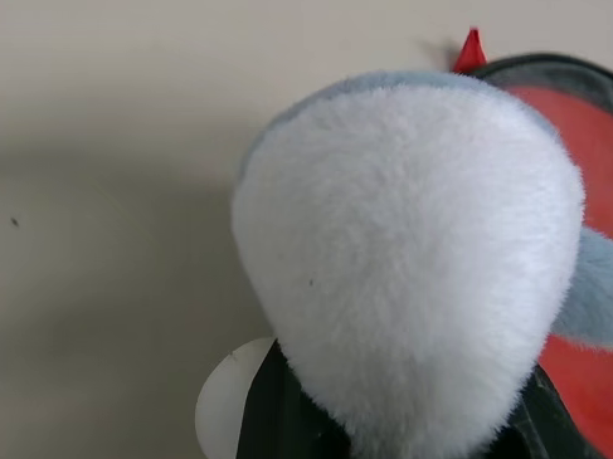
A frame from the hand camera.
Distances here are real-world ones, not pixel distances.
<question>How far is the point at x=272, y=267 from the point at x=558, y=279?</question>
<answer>0.036 meters</answer>
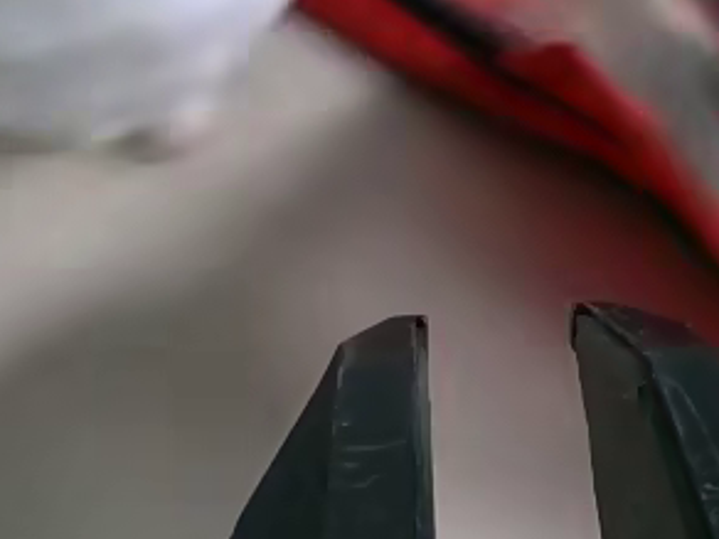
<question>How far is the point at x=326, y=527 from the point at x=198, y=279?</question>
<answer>0.091 meters</answer>
